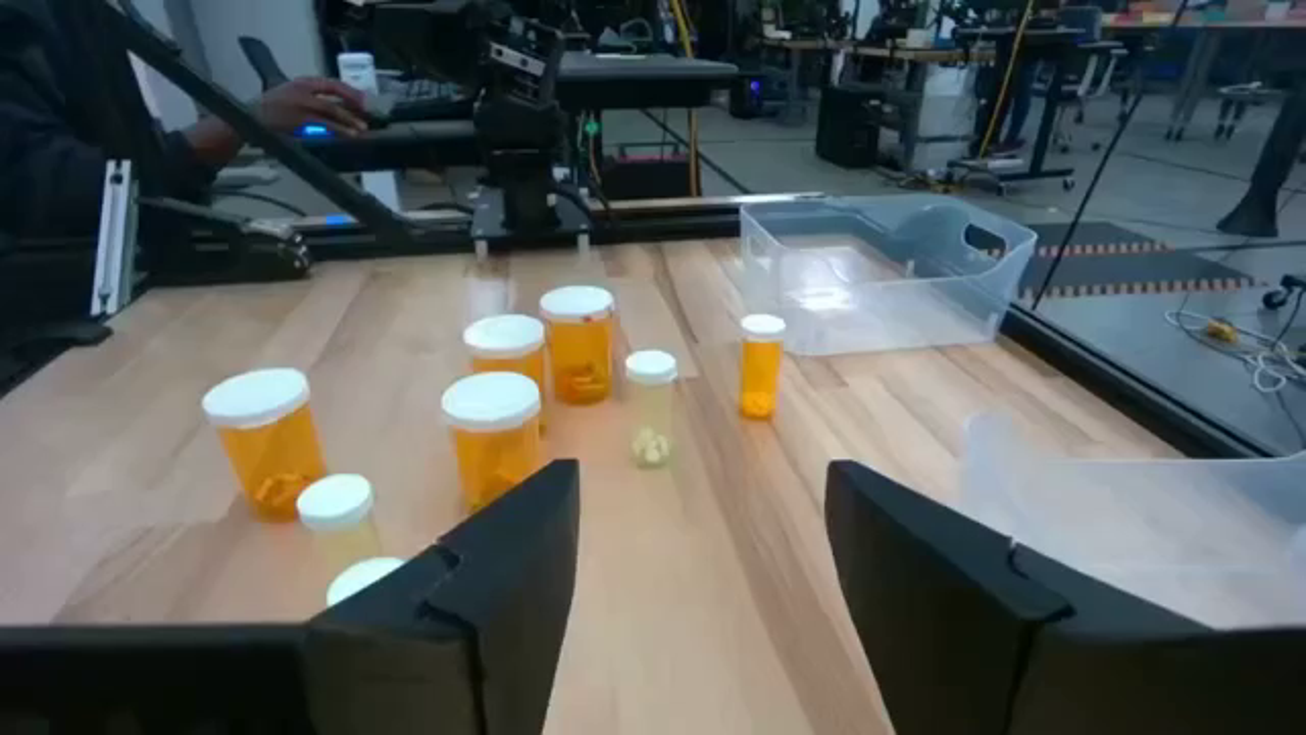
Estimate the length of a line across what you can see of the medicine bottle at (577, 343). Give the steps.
Physical span ~ 7.6 cm
Endpoints: (577, 286), (577, 403)
Apparent span = 403 - 286 = 117 px
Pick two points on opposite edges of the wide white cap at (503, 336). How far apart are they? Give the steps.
Physical span ~ 4.4 cm
Endpoints: (464, 336), (543, 336)
Apparent span = 543 - 464 = 79 px
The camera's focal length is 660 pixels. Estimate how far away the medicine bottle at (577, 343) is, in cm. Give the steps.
Distance = focal length * physical span / apparent span = 660 * 7.6 / 117 = 42.9 cm
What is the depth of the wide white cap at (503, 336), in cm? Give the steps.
Distance = focal length * physical span / apparent span = 660 * 4.4 / 79 = 36.8 cm
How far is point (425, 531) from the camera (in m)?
0.332
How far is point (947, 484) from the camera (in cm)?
36.3
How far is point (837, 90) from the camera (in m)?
4.333
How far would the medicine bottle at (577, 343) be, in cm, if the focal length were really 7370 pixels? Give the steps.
Distance = focal length * physical span / apparent span = 7370 * 7.6 / 117 = 478.7 cm
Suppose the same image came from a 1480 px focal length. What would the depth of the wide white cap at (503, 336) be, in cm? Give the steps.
Distance = focal length * physical span / apparent span = 1480 * 4.4 / 79 = 82.4 cm
